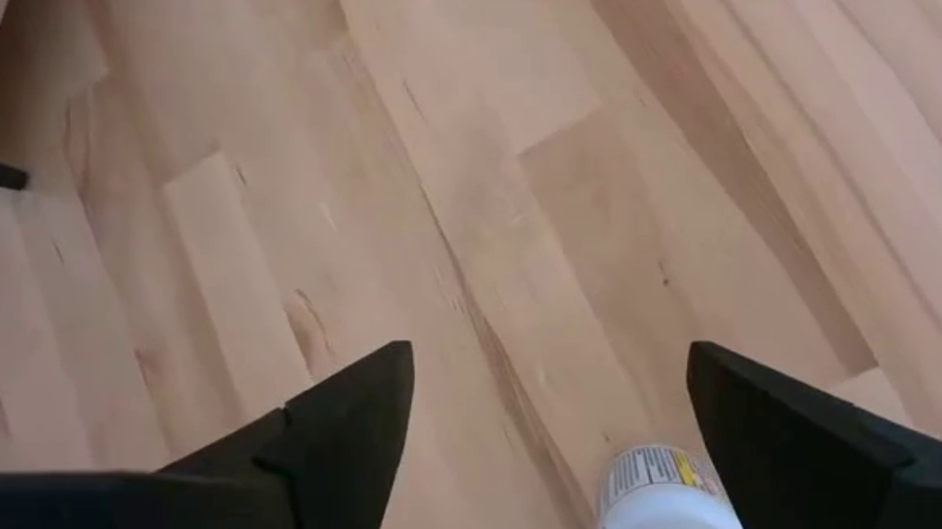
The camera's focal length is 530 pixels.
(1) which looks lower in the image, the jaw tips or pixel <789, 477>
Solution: Pixel <789, 477> is lower in the image.
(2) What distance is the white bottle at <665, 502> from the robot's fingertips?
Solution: Looks like 3.3 inches.
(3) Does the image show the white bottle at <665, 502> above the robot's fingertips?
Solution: No.
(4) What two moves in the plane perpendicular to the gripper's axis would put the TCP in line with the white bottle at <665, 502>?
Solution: Shift 1.5 inches right and 2.7 inches down.
